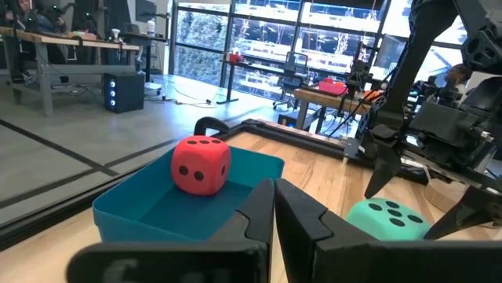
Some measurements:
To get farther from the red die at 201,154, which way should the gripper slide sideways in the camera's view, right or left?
right
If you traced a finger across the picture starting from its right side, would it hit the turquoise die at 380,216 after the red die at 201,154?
no
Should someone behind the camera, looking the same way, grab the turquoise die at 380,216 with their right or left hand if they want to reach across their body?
left
